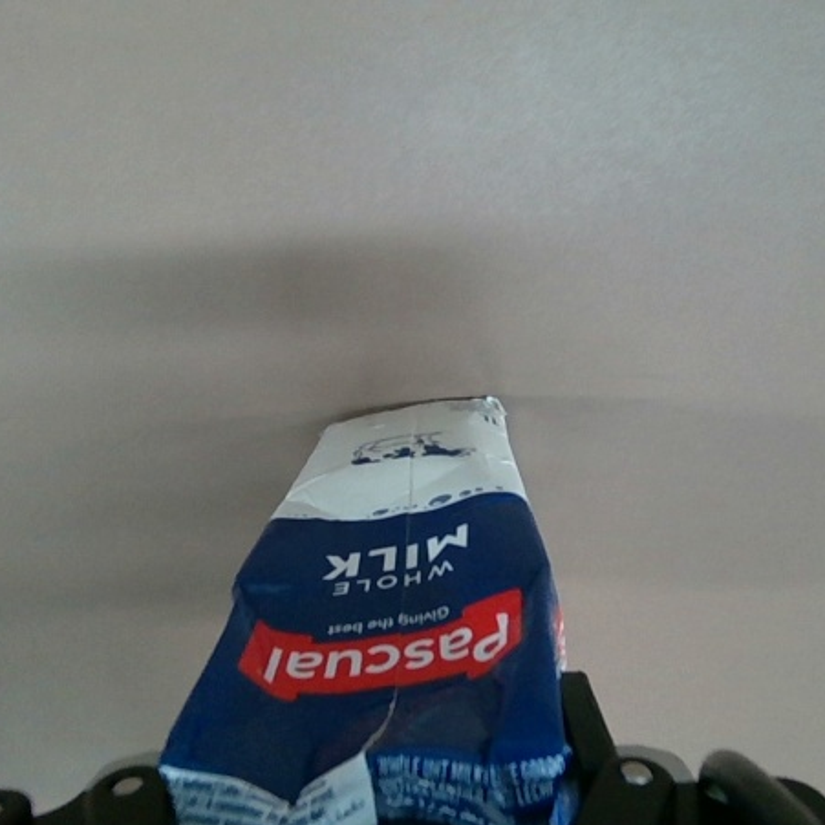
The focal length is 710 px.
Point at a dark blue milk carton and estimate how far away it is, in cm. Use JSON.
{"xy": [370, 717], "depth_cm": 10.9}
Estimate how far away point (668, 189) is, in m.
0.26
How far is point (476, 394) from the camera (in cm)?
28.0
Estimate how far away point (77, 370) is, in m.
0.28
